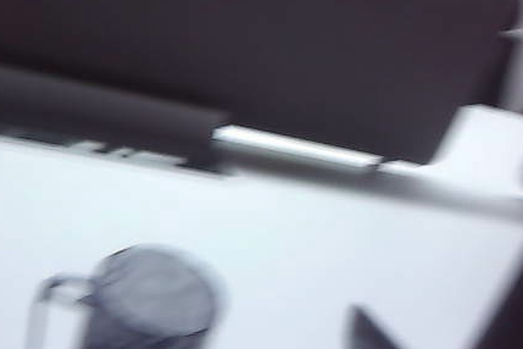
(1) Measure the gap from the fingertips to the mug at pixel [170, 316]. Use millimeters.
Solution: 228
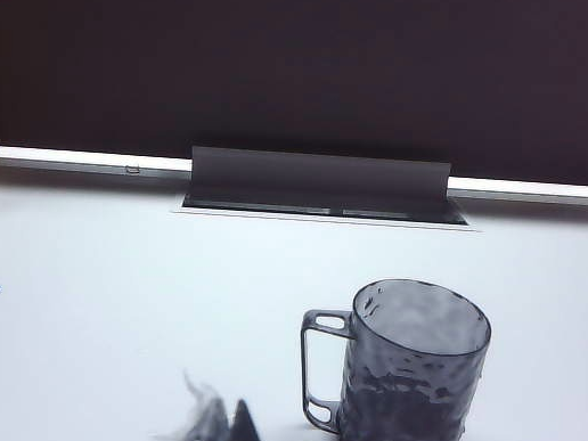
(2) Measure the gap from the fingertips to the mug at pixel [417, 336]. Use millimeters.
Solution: 270
